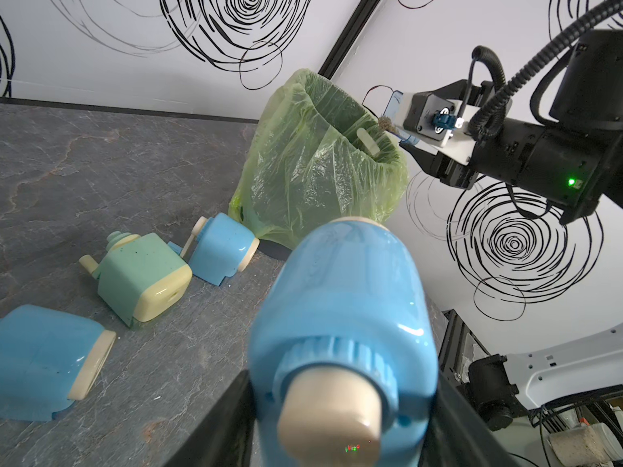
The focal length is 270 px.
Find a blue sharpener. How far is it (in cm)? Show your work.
Location: (342, 296)
Endpoints: (249, 342), (434, 342)
Size in the image = 434 - 249 = 185 px
True size ≈ 5.1 cm
Depth = focal length * true size / size in the image = 270 * 5.1 / 185 = 7.4 cm
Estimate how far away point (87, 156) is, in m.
0.382
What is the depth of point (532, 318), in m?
0.690
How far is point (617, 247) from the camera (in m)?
0.577
